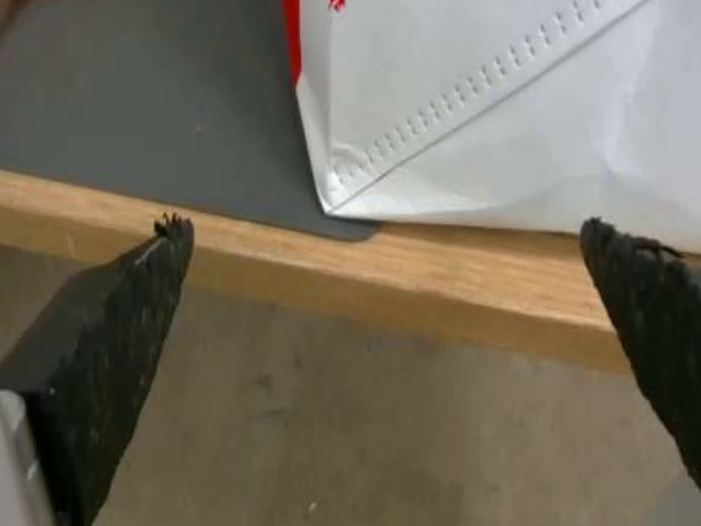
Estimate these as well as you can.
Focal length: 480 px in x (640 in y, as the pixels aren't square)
How do the spot at x=51, y=411 and the spot at x=398, y=354 compare, which is closer to the camera?
The spot at x=51, y=411
How far does the spot at x=298, y=359 lie from the point of view of this shot? Roughly is fine.
Around 104cm
If I drew a straight line from the spot at x=563, y=490 to the spot at x=642, y=364, how long would it be? Roughly is fine.
Around 102cm
how much farther is the spot at x=563, y=490 compared to the spot at x=475, y=283
Roughly is fine.
Around 79cm
In terms of distance from the camera, does the spot at x=647, y=12 exceed the spot at x=642, y=364? Answer yes or no.
Yes
